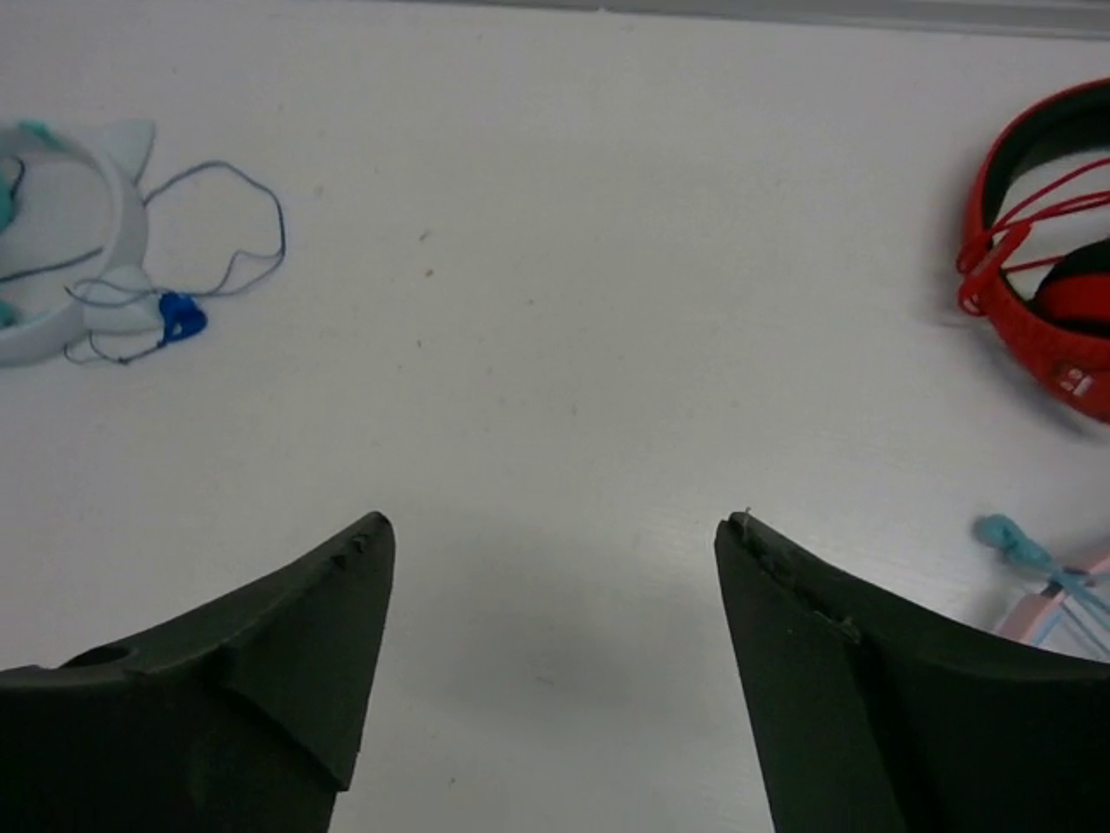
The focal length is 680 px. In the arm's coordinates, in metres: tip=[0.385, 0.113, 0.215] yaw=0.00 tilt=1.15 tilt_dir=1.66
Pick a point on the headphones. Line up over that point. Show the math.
Headphones: pixel (1053, 330)
Spot straight below the gripper: (641, 588)
Offset right in the picture ≈ 0.193 m
Offset up in the picture ≈ 0.103 m
Picture right, in the arm's axes = (cos(yaw), sin(yaw)) = (cos(0.00), sin(0.00)) = (1.000, 0.000)
Picture up, in the arm's axes = (-sin(yaw), cos(yaw)) = (0.000, 1.000)
Move = offset right × picture right + offset up × picture up = 0.193 × (1.000, 0.000) + 0.103 × (0.000, 1.000) = (0.193, 0.103) m
New position = tip + move = (0.385, 0.113) + (0.193, 0.103) = (0.578, 0.216) m
Length of the move = √(0.193² + 0.103²) = 0.219 m
Lined up to begin with (within 0.02 m)? 0.219 ≥ 0.02, so no
